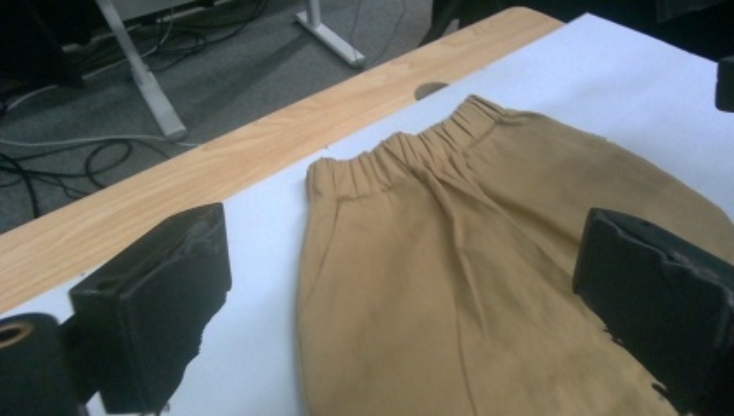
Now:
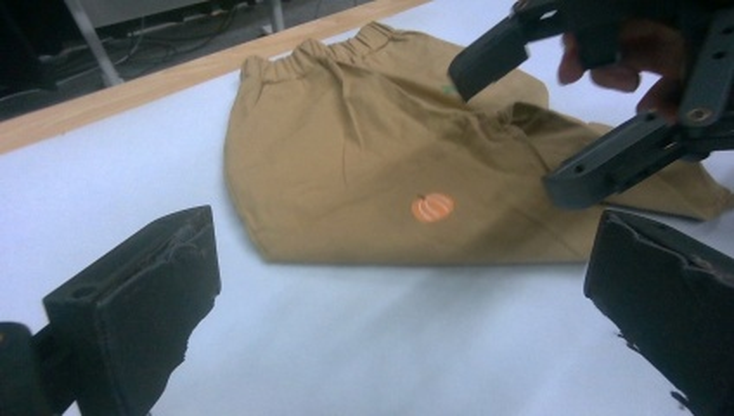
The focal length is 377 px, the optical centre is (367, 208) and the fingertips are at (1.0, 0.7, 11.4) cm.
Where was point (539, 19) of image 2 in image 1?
out of view
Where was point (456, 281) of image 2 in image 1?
out of view
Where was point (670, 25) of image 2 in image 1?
out of view
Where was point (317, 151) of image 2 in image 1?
[425, 338]
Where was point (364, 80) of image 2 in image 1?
[485, 221]
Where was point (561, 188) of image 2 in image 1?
out of view
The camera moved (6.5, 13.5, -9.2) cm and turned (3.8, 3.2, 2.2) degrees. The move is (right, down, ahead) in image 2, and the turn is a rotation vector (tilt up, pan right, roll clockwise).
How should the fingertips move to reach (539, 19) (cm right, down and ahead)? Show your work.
In image 1: out of view, so can't triangulate
Depth by eye: about 18.0 cm
Right of the camera = (x - centre x) * depth / focal length = (539 - 367) * 18.0 / 377 = 8.2 cm
Down from the camera = (y - centre y) * depth / focal length = (19 - 208) * 18.0 / 377 = -9.0 cm
Offset = (right, down, depth) - fingertips = (8.2, -9.0, 18.0) - (1.0, 0.7, 11.4) = (7.2, -9.7, 6.6) cm
Is that point where the fingertips would close? no
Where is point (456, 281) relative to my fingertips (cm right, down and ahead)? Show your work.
In image 1: out of view, so can't triangulate
Depth by eye: about 23.0 cm
Right of the camera = (x - centre x) * depth / focal length = (456 - 367) * 23.0 / 377 = 5.4 cm
Down from the camera = (y - centre y) * depth / focal length = (281 - 208) * 23.0 / 377 = 4.5 cm
Offset = (right, down, depth) - fingertips = (5.4, 4.5, 23.0) - (1.0, 0.7, 11.4) = (4.4, 3.8, 11.6) cm
Is that point where the fingertips would close? no
